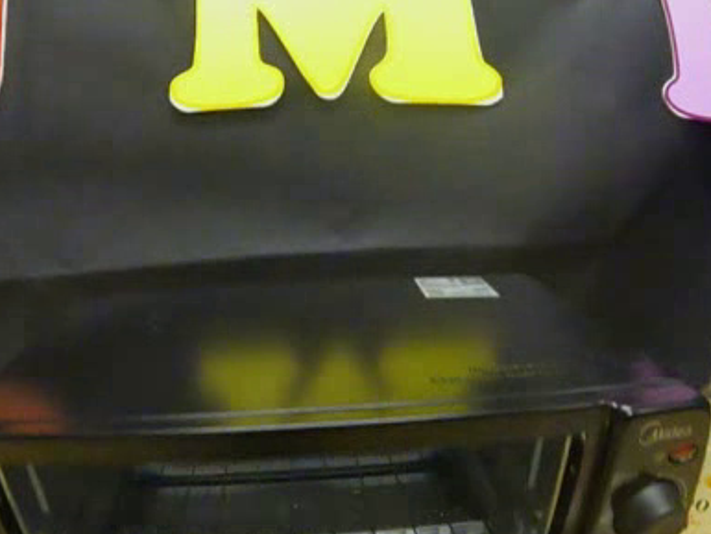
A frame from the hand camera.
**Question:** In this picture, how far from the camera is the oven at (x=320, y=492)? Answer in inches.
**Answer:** 13.8 in

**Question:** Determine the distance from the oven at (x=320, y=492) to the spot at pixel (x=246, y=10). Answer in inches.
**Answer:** 19.5 in

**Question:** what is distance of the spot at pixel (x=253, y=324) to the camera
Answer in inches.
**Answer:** 11.6 in

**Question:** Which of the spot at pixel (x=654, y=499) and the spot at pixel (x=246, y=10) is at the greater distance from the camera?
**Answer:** the spot at pixel (x=246, y=10)

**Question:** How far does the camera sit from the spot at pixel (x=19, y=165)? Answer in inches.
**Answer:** 19.2 in

